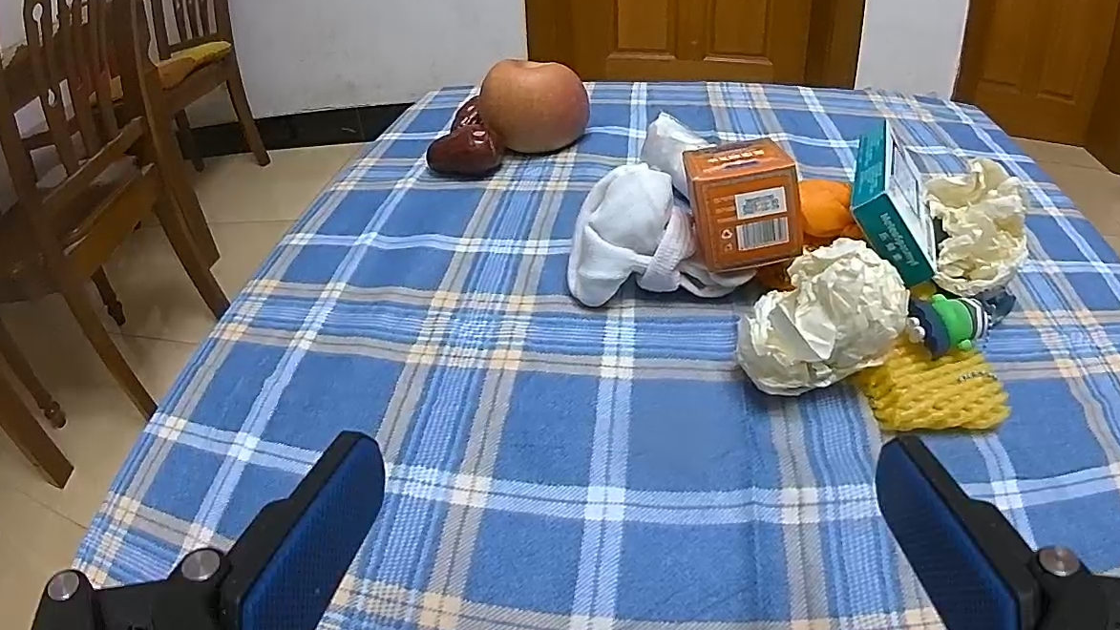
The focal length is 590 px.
Query: Using the apple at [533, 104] as the anchor, which vertical direction in the image is the teal carton at [893, 217]? Answer up or down.
Result: down
Query: Looking at the gripper camera image, is the apple narrower than 0.03 metres?
Result: nope
Query: Against the teal carton at [893, 217] as a reference, what is the depth of the apple relative to the camera? Answer farther or closer.
Result: farther
Query: Compared with the apple, which side is the teal carton at [893, 217] on in the image, left or right?
Result: right
Query: With the orange box at [745, 186] as the destination, does the apple travel closer to the camera or farther from the camera?
Result: closer
Query: To reach the orange box at [745, 186], which way would the apple need to slide across the image, right or left?
Result: right
